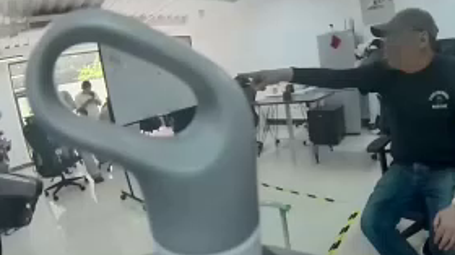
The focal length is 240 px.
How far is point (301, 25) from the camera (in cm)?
403.2
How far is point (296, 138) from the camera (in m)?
3.834
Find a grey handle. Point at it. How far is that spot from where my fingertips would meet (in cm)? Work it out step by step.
Where the fingertips would meet: at (219, 243), depth: about 10.7 cm
Grey handle: at (195, 177), depth: about 6.1 cm
Ahead = object depth - fingertip depth = 6.1 - 10.7 = -4.6 cm
Right of the fingertips: about -0.3 cm
Down from the fingertips: about -4.0 cm
Distance = sqrt(ahead^2 + right^2 + down^2) = sqrt((-4.6)^2 + (-0.3)^2 + (-4.0)^2) = 6.1 cm
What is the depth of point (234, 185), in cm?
6.4
